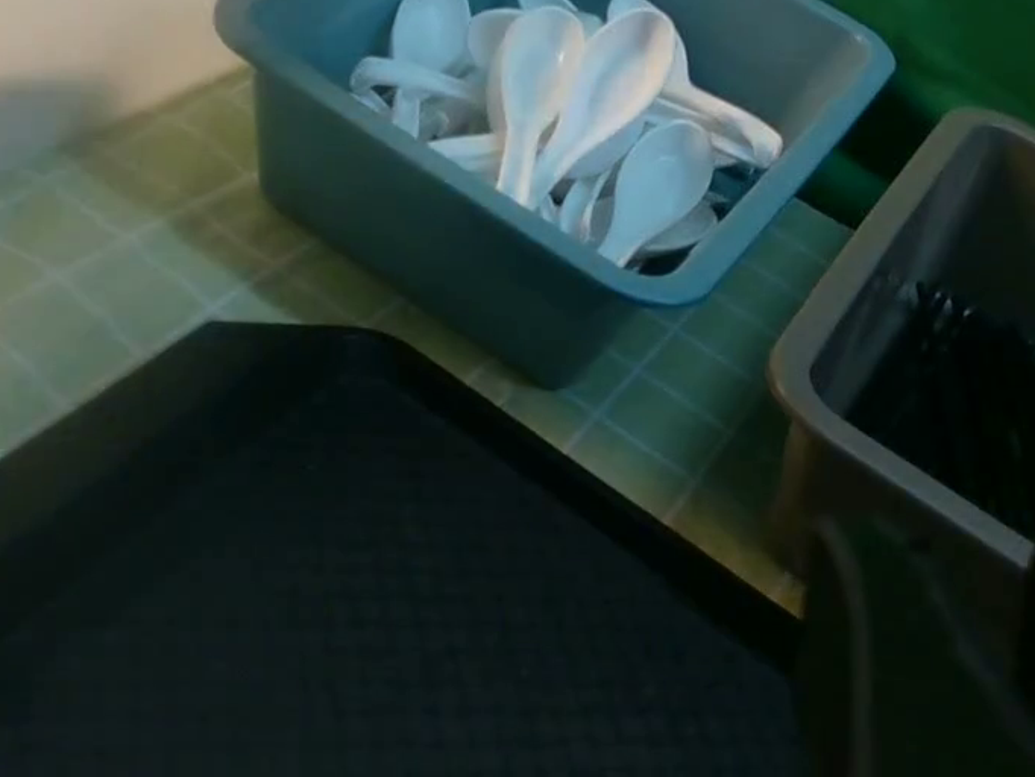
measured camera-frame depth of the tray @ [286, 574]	468 mm
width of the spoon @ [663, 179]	38 mm
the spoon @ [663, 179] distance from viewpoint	644 mm
